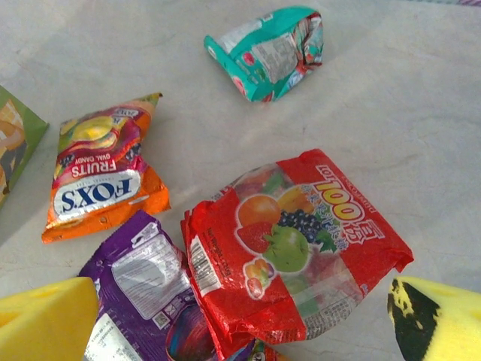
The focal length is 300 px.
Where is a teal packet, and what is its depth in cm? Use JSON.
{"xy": [267, 54], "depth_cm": 34.0}
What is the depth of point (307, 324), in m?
0.20
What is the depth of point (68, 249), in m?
0.31
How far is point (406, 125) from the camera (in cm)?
33.5
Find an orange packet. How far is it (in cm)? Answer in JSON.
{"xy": [104, 180], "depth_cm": 29.7}
